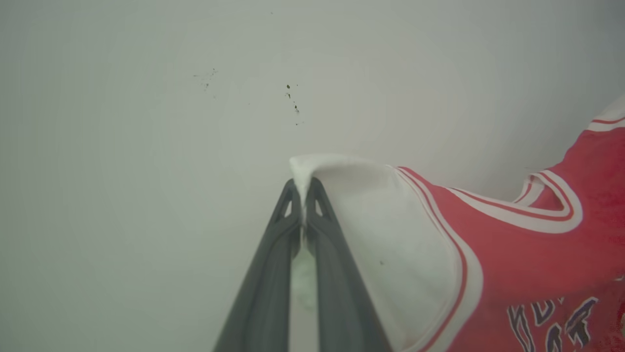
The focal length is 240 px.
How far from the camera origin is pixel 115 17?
0.276m

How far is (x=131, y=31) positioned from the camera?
11.17 inches

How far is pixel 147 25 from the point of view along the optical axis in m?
0.285
